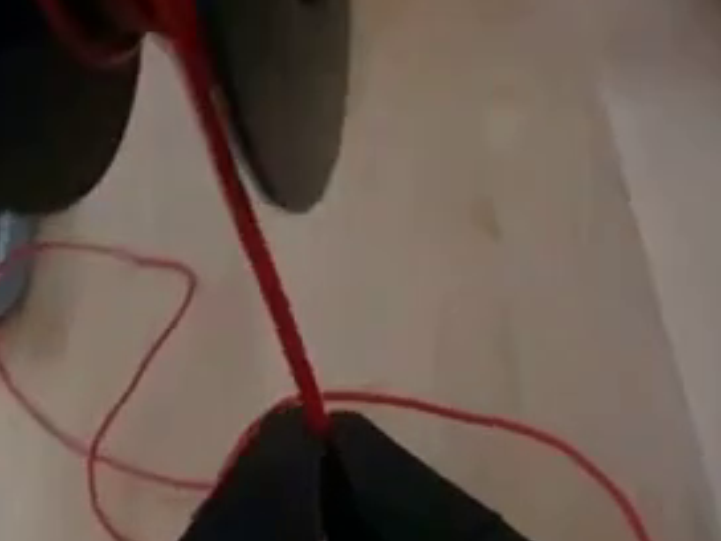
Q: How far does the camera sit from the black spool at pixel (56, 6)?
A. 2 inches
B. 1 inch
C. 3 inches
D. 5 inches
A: C
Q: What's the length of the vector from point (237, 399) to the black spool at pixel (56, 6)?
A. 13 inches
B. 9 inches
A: B
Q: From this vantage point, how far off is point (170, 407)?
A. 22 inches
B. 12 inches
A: B
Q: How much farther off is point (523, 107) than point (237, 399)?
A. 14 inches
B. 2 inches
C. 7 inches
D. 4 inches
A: B
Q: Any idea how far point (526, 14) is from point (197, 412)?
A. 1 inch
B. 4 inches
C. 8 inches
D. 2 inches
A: C
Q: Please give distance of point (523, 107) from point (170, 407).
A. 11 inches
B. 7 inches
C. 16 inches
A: B
